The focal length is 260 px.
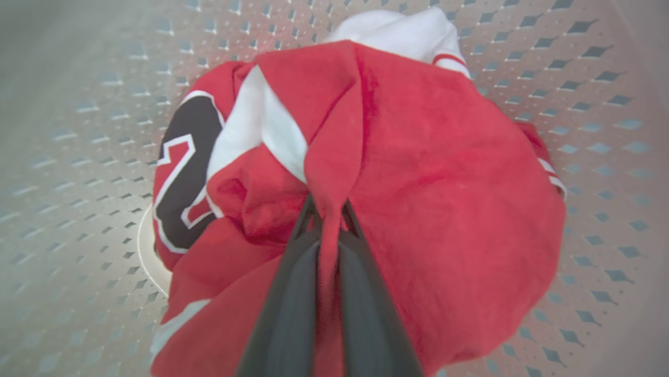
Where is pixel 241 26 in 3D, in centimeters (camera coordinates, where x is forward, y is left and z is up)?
(11.3, 4.2, 6.9)

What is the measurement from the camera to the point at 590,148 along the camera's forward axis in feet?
0.422

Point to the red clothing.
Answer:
(443, 172)

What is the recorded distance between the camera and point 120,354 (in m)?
0.131

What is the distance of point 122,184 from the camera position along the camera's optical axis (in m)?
0.126

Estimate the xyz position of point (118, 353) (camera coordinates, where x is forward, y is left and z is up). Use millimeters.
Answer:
(130, 117, -94)

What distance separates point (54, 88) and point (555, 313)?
0.226 m

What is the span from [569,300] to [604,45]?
4.70 inches

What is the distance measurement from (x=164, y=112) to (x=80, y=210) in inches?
2.32

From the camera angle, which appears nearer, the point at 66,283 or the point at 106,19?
the point at 106,19

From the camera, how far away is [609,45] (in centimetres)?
9.5

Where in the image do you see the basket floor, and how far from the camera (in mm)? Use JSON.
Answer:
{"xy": [78, 157], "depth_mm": 95}

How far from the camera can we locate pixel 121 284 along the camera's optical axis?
147 mm

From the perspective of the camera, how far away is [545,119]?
0.463ft

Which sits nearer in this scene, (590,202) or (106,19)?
(106,19)

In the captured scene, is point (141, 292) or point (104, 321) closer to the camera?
point (104, 321)

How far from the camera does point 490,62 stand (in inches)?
5.43

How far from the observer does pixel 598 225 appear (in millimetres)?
128

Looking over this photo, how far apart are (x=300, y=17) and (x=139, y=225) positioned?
15.3 centimetres
